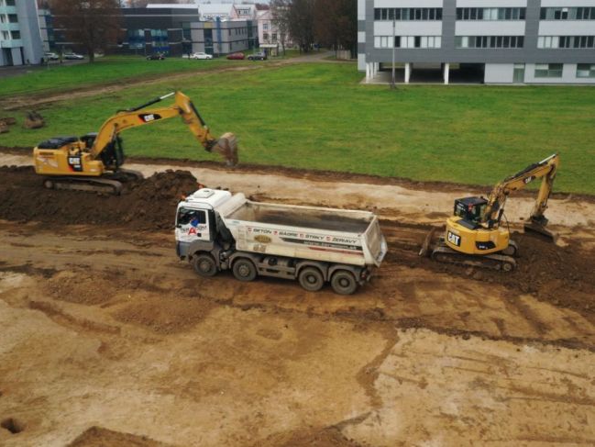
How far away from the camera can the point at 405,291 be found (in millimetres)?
17690

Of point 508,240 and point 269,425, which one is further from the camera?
point 508,240

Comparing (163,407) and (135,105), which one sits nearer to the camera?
(163,407)

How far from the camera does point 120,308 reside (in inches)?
670

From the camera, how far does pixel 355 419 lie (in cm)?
1219

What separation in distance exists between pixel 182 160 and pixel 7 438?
2216 cm

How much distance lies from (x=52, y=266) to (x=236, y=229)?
22.9ft

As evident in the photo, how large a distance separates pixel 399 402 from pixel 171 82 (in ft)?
207

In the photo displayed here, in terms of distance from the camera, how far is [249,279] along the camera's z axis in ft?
60.2

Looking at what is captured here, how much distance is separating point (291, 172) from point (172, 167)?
6.79 m

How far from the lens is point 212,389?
1328cm

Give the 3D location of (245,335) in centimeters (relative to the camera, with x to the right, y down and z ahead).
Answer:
(-140, 300, 1551)

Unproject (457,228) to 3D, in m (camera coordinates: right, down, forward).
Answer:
(5.11, 0.15, 18.54)

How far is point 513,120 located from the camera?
4270 centimetres

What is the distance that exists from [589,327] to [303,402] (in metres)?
8.32

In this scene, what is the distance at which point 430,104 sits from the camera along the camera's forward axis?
51.2 metres

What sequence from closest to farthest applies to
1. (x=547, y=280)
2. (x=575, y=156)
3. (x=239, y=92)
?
(x=547, y=280), (x=575, y=156), (x=239, y=92)

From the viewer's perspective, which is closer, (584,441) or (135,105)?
(584,441)

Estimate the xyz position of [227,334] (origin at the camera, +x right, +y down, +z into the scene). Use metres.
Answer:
(-1.88, 2.99, 15.57)

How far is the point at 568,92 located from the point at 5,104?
5435 centimetres

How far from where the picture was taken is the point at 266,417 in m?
12.3

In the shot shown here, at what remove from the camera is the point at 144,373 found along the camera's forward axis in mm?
13974

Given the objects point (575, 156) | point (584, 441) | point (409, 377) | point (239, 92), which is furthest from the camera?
point (239, 92)
